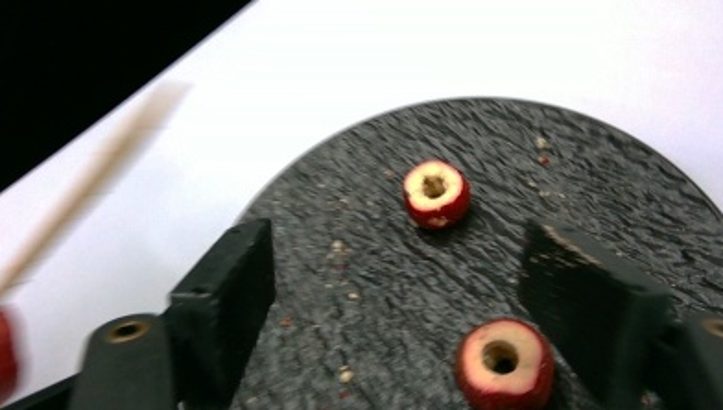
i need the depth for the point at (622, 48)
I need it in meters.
0.222 m from the camera.
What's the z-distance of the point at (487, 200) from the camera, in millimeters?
179 mm from the camera.
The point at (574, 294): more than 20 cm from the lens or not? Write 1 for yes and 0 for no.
0
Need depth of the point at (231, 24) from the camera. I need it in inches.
It's about 17.0 in away.
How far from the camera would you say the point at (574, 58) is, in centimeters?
Somewhere near 23.0 cm.
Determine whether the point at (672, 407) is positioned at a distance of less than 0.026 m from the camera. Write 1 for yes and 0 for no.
0
